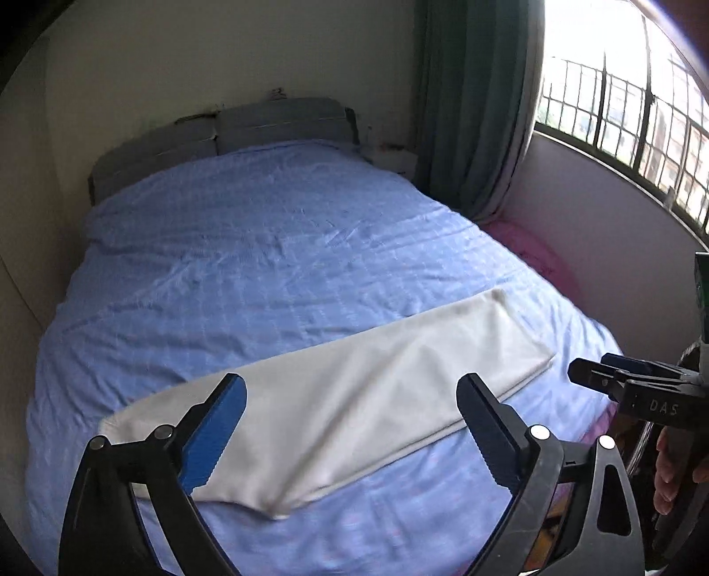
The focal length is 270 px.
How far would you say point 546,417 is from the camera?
390mm

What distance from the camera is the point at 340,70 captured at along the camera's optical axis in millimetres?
1452

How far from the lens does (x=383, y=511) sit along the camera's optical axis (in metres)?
0.316

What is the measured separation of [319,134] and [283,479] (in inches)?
69.57

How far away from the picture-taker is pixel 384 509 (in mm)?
318

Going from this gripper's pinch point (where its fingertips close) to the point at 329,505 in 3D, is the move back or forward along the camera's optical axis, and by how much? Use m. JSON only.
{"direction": "forward", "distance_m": 0.192}

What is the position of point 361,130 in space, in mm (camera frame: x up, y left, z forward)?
(1347, -90, 1857)

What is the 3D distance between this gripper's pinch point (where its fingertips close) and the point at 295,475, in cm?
30.4

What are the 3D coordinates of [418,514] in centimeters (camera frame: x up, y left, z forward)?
(-31.6, -10.2, 30.8)

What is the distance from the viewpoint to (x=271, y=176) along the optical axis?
115.7 cm

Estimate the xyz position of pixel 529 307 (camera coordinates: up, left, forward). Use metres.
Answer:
(-0.015, -0.477, 0.615)

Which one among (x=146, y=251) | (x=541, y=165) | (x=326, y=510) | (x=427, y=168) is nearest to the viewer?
(x=326, y=510)

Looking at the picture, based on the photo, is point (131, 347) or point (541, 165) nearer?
point (131, 347)

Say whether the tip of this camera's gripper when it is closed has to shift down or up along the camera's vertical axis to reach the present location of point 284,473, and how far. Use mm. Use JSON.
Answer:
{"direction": "down", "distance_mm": 217}

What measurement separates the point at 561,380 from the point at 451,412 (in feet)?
0.938

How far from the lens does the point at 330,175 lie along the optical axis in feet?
3.910

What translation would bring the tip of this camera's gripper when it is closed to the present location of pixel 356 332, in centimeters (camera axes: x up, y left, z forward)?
(-2.7, -1.3, 41.5)

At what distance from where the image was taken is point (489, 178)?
4.520 feet

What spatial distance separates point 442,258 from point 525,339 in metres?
0.330

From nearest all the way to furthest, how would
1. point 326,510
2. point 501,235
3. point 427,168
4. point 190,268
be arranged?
point 326,510 < point 190,268 < point 501,235 < point 427,168

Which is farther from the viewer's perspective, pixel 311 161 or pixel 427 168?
pixel 427 168

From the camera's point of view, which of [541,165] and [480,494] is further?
[541,165]

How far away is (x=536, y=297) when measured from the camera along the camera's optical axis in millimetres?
649

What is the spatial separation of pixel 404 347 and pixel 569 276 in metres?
1.319

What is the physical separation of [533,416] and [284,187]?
1163mm

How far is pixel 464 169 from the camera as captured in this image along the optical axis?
5.109 feet

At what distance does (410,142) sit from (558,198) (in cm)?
136.0
